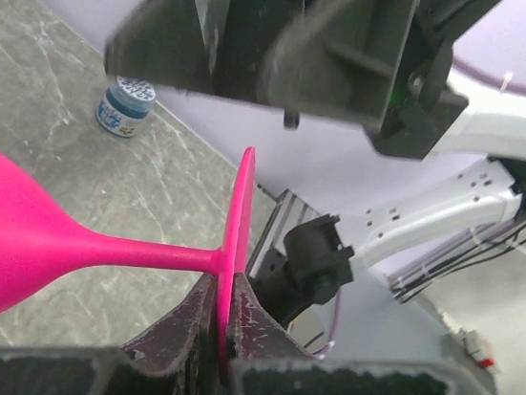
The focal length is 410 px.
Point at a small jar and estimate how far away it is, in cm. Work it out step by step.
Location: (127, 100)
Edge pixels: (105, 92), (145, 116)
Size in the image = √((145 − 105)² + (116 − 92)²) = 47 px
True size ≈ 6.2 cm
Depth = focal length × true size ÷ size in the image = 410 × 6.2 ÷ 47 = 54.1 cm
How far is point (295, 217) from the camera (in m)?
0.750
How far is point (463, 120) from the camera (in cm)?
32.8
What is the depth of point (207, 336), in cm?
9.3
